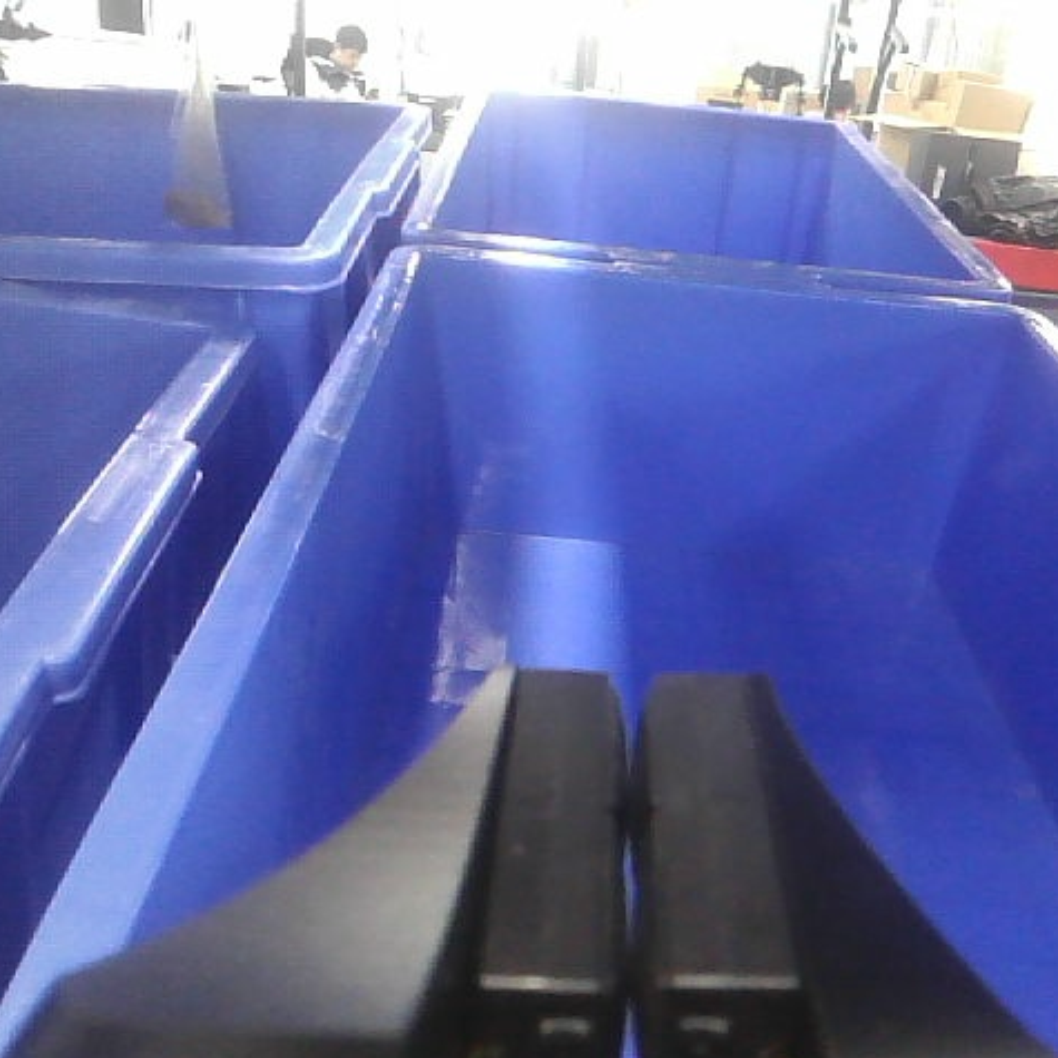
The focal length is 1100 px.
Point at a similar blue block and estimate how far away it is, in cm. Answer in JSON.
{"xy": [711, 190], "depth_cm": 100.5}
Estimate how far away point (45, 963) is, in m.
0.199
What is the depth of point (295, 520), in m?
0.339
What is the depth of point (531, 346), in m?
0.601
